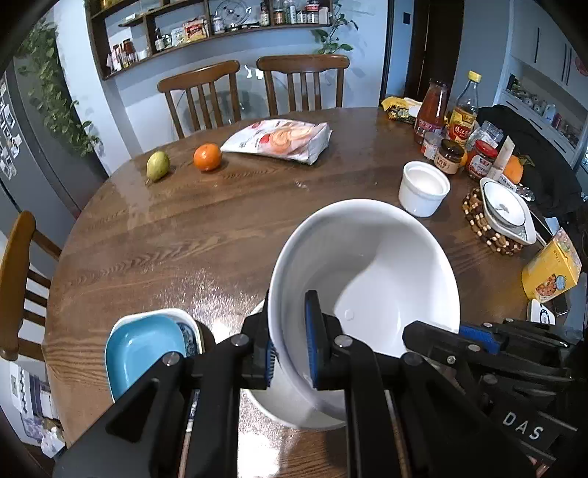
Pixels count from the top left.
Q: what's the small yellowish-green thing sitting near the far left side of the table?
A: it looks like a pear.
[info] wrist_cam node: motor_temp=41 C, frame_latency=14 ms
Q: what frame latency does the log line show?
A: the log shows a frame latency of 14 ms.
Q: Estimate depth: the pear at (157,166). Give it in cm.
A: 40.8 centimetres
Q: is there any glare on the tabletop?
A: yes, light is reflecting off the shiny wood in a few spots.
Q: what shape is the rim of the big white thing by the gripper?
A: its rim is round.
